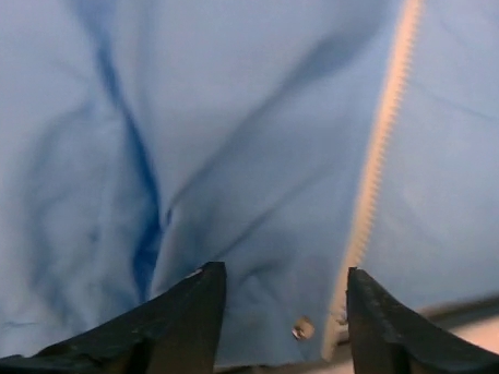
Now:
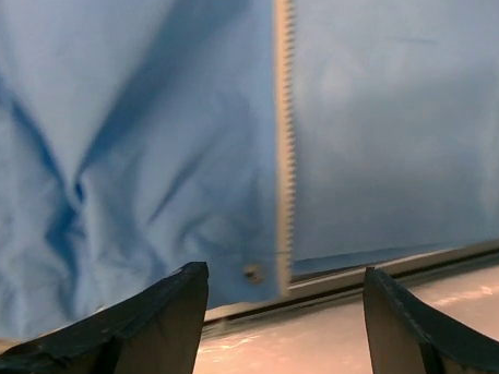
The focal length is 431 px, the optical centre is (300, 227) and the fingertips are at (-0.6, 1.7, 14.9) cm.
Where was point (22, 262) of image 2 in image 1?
[100, 291]
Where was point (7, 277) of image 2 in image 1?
[78, 308]
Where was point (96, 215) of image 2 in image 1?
[175, 241]
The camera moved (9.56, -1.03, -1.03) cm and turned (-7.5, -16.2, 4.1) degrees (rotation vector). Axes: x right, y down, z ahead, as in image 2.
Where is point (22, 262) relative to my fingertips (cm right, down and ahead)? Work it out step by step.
Match in image 1: (100, 291)
Lens distortion: small
With the camera's turn undone = (100, 291) rotated by (7.5, 16.2, -4.1) degrees = (238, 240)
Shift in x = 238 - 22 = 216 px
Pixels from centre = 238 - 300 = -62 px
Depth = (focal length * move right - pixels from centre * move ahead) / shift = (431 * 9.56 - (-62) * (-1.03)) / 216 = (4120.36 - 63.86) / 216 = 4056.5 / 216 = 18.8 cm
Right of the camera: about -12.3 cm
Down from the camera: about 1.5 cm
Offset = (right, down, depth) - fingertips = (-12.3, 1.5, 18.8) - (-0.6, 1.7, 14.9) = (-11.7, -0.2, 3.9) cm
Between the fingers? no
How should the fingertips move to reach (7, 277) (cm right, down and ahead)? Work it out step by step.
Match in image 1: (78, 308)
Lens distortion: small
With the camera's turn undone = (78, 308) rotated by (7.5, 16.2, -4.1) degrees = (222, 255)
Shift in x = 222 - 7 = 215 px
Pixels from centre = 222 - 300 = -78 px
Depth = (focal length * move right - pixels from centre * move ahead) / shift = (431 * 9.56 - (-78) * (-1.03)) / 215 = (4120.36 - 80.34) / 215 = 4040.02 / 215 = 18.8 cm
Right of the camera: about -13.0 cm
Down from the camera: about 2.2 cm
Offset = (right, down, depth) - fingertips = (-13.0, 2.2, 18.8) - (-0.6, 1.7, 14.9) = (-12.4, 0.5, 3.9) cm
Between the fingers? no
